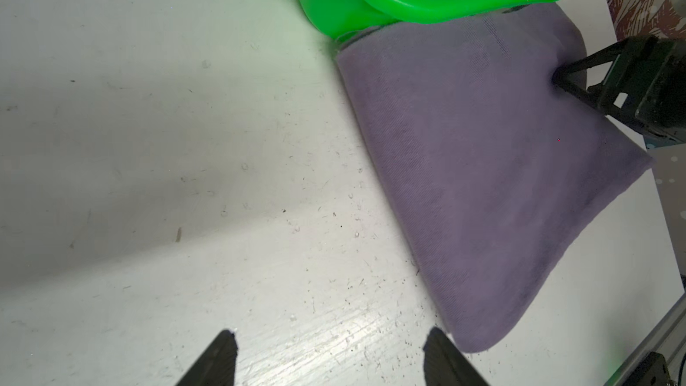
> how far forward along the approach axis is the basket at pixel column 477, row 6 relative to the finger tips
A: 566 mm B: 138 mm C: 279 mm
B
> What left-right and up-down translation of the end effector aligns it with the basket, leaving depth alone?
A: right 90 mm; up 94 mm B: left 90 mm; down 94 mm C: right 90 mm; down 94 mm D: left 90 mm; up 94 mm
A
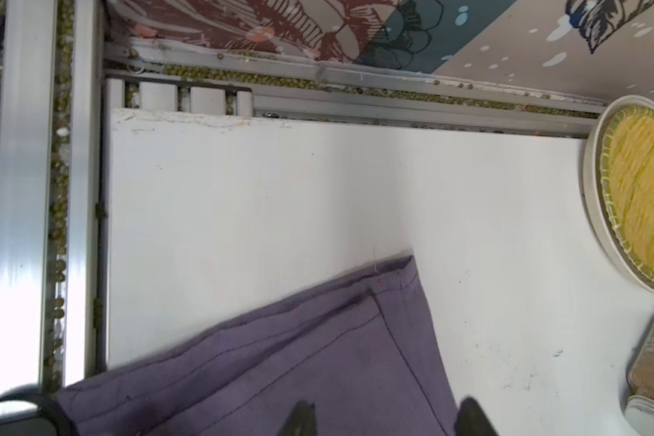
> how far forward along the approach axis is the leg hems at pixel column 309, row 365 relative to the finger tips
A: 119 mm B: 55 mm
A
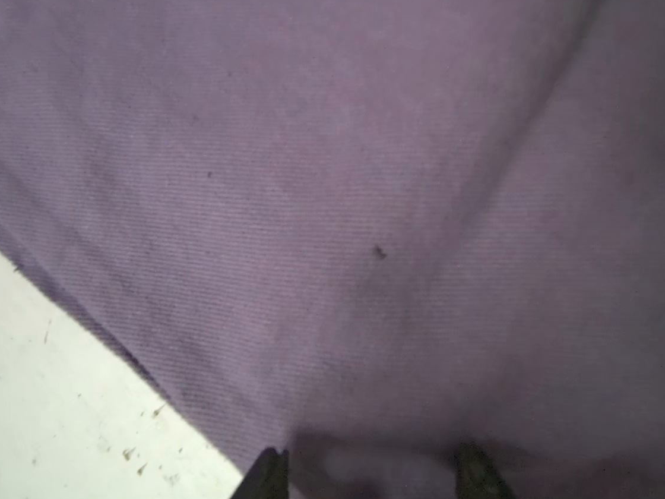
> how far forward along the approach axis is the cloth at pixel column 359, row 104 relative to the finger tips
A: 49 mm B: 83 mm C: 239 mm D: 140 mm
A
